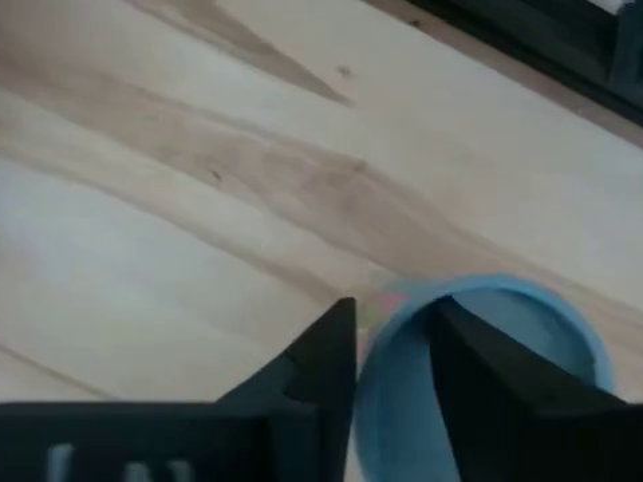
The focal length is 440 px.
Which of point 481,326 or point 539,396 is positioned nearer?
point 539,396

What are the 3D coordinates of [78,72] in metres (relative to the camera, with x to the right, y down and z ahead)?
(-0.084, -0.058, 0.156)

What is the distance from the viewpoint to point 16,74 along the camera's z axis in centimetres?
15.8

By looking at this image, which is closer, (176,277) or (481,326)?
(481,326)

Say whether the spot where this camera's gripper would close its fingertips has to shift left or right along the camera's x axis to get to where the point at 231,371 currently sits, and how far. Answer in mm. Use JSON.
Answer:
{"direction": "left", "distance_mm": 48}

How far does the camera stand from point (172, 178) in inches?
6.02

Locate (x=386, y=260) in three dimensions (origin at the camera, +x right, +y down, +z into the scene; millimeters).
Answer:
(23, 7, 152)

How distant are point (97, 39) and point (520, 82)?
0.501ft

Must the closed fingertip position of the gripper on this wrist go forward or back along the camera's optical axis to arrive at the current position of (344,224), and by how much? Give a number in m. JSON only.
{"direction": "forward", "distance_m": 0.045}

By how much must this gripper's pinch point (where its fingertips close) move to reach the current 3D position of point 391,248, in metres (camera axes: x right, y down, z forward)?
(0.007, -0.017, 0.045)

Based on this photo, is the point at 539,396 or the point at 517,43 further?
the point at 517,43

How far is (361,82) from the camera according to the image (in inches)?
6.17

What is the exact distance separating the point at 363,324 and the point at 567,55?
11.6 centimetres

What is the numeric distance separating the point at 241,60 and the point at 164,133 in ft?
0.122

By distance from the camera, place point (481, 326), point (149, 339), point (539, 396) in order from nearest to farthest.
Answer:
1. point (539, 396)
2. point (481, 326)
3. point (149, 339)

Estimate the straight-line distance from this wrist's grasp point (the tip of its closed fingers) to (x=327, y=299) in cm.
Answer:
4.6

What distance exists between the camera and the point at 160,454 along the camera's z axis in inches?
1.45

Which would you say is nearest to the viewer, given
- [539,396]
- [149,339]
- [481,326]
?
[539,396]

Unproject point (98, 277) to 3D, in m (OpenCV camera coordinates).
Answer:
(-0.074, 0.012, 0.150)

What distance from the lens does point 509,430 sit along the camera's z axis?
6.2cm

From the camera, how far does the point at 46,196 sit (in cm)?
15.2

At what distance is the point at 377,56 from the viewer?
0.157 metres

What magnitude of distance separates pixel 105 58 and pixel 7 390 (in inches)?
4.56

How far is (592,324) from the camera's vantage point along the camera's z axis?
0.151 meters

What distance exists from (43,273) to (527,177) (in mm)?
172

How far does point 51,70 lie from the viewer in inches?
6.19

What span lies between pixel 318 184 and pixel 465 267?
0.060m
